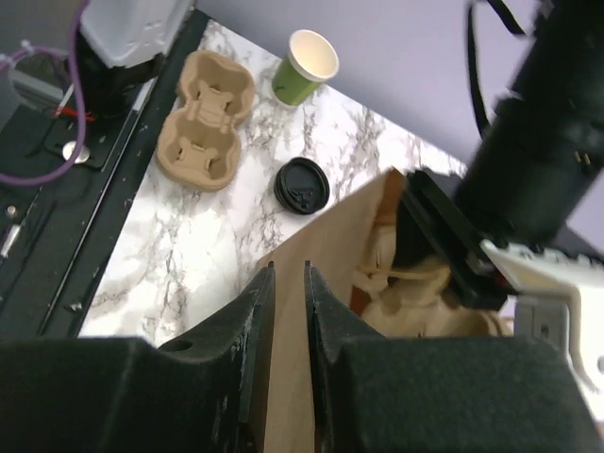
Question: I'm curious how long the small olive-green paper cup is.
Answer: 12.0 centimeters

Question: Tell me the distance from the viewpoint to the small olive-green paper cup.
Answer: 58.6 centimeters

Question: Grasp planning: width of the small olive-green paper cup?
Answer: 8.2 centimeters

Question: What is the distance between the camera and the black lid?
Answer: 60.2 centimeters

